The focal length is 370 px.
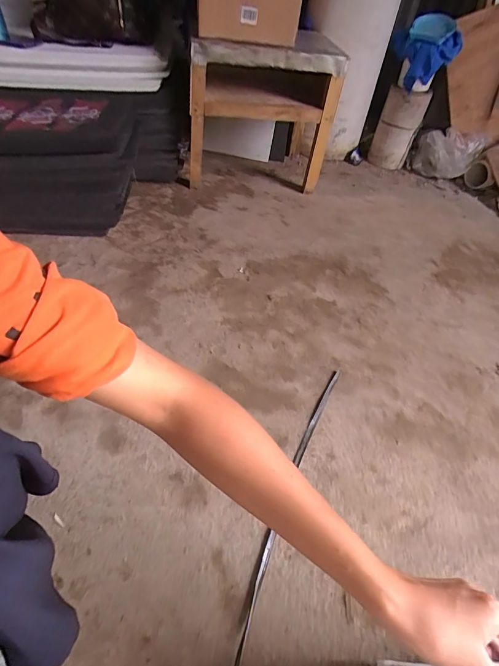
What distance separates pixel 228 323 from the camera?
79.1cm

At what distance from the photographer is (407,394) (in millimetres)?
705

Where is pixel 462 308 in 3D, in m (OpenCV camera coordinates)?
(0.532, -0.061, 0.913)

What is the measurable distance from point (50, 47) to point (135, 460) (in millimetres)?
1150

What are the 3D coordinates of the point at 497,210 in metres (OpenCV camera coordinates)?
(0.892, -0.441, 1.316)

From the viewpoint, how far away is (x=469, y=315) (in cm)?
90.0

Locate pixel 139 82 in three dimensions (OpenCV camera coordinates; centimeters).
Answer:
(-30.8, -70.2, 102.6)

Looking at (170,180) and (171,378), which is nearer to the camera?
(171,378)

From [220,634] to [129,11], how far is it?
1409 millimetres

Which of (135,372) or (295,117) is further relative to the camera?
(295,117)

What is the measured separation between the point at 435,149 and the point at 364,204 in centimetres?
48.1

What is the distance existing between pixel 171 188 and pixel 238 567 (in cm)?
106.6

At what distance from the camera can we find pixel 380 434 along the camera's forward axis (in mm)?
648

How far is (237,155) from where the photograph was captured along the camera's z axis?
1379mm

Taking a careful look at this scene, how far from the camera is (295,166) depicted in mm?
1393

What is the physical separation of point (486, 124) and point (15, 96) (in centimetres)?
157.6

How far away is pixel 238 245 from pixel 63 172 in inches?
18.32

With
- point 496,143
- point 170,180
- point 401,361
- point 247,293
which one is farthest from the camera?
point 496,143

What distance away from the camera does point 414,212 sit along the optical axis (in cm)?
125.5

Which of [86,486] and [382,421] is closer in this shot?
[86,486]

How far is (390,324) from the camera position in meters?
0.841

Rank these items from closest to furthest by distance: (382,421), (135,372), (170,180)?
(135,372)
(382,421)
(170,180)

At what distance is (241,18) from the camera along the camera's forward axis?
3.166 ft
